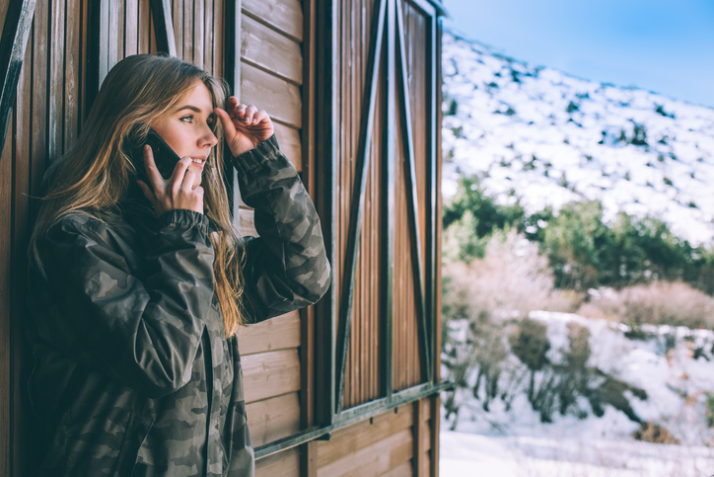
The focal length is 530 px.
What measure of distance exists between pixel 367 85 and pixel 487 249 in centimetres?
1188

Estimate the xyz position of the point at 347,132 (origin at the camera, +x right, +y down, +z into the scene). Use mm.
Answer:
(-56, -634, 3215)

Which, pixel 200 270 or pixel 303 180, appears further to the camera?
pixel 303 180

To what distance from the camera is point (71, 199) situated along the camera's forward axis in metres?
1.33

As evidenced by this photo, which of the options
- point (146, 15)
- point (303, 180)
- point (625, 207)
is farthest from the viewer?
point (625, 207)

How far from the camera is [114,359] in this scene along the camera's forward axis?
45.2 inches

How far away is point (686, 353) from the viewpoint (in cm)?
1266

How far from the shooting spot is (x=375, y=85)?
11.5ft

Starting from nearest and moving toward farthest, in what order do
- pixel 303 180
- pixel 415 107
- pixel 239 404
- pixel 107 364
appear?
pixel 107 364, pixel 239 404, pixel 303 180, pixel 415 107

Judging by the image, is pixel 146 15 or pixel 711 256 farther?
pixel 711 256

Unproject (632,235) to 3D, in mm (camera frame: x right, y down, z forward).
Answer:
(8304, -89, 16109)

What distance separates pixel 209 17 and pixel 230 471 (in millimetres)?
1800

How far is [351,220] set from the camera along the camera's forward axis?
3258 mm

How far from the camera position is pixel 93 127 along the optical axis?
4.75 feet

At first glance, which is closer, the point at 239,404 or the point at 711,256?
the point at 239,404

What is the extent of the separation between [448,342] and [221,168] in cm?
1176

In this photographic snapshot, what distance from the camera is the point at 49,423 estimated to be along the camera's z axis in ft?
4.10

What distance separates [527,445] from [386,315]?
8539 mm

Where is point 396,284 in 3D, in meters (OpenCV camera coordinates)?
(0.29, 0.34, 3.91)

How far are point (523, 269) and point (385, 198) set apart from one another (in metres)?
11.1

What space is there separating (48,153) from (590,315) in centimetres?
1384

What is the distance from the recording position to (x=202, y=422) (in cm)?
132

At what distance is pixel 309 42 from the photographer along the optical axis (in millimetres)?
2932
